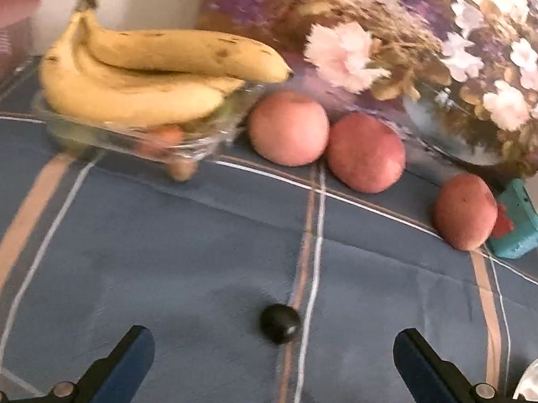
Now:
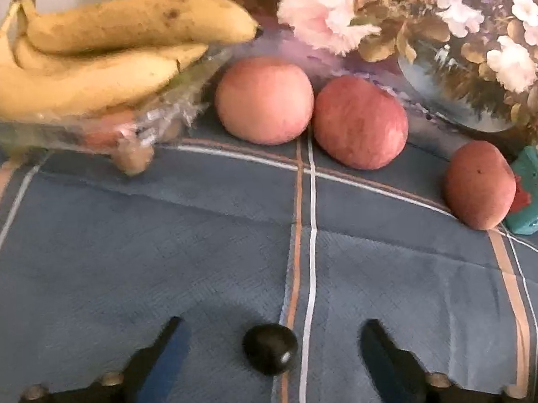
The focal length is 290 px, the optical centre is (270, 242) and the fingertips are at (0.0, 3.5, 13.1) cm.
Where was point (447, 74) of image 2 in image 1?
[446, 113]
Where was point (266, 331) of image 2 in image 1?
[279, 308]
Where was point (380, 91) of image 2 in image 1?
[383, 128]
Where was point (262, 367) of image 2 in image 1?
[273, 336]
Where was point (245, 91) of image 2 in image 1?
[274, 121]
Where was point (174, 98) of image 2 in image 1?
[222, 127]
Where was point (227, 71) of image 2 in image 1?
[261, 103]
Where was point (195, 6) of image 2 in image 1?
[241, 49]
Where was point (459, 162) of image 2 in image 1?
[447, 191]
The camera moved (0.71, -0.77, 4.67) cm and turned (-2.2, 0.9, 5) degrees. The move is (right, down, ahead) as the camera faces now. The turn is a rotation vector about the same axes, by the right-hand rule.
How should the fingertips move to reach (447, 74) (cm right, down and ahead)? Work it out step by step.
In image 1: (446, 113)
Lens distortion: too large to triangulate
Estimated depth ≈ 20.2 cm
Right of the camera ≈ 16.8 cm
Down from the camera ≈ -16.0 cm
Offset = (right, down, depth) - fingertips = (16.8, -16.0, 20.2) - (0.0, 3.5, 13.1) = (16.8, -19.5, 7.1) cm
Would closing now pinch that exact spot? no
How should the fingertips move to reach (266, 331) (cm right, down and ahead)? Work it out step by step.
In image 1: (279, 308)
Lens distortion: small
Corrected for the turn = (279, 308) rotated by (2.2, -0.9, -5) degrees = (280, 296)
Shift in y = 296 - 331 = -35 px
Pixels from centre = 296 - 242 = 54 px
Depth = (focal length · move down - pixels from centre · move ahead) / shift = (290 · (-0.77) - 54 · 4.67) / (-35) = (-223.3 - 252.18) / (-35) = -475.48 / (-35) = 13.6 cm
Right of the camera = (x - centre x) · depth / focal length = (266 - 270) · 13.6 / 290 = -0.2 cm
Down from the camera = (y - centre y) · depth / focal length = (331 - 242) · 13.6 / 290 = 4.2 cm
Offset = (right, down, depth) - fingertips = (-0.2, 4.2, 13.6) - (0.0, 3.5, 13.1) = (-0.2, 0.7, 0.5) cm
Would closing now pinch that exact spot? yes
